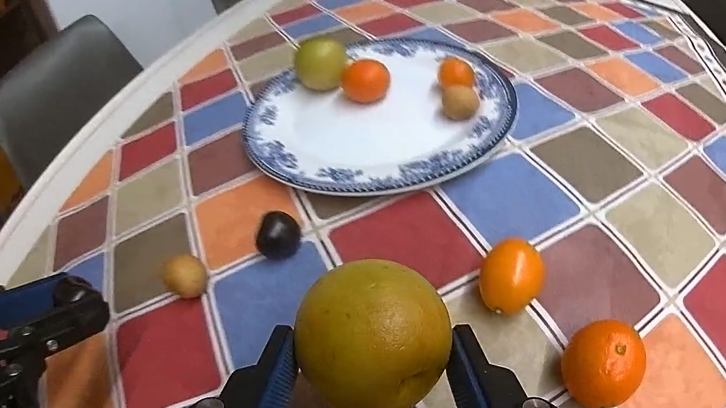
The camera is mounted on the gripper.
Input: Is it untrue that the oval orange fruit at 512,276 is not left of the yellow-green citrus at 374,340?
a) no
b) yes
Output: a
Input: With only leftward moves allowed in the camera's view, which of the oval orange fruit at 512,276 or the yellow-green citrus at 374,340 should be moved to close the gap between them?
a) the yellow-green citrus
b) the oval orange fruit
Output: b
Input: Which of the oval orange fruit at 512,276 or the yellow-green citrus at 374,340 could the wrist camera touch with a shorter straight move?
a) the yellow-green citrus
b) the oval orange fruit
Output: a
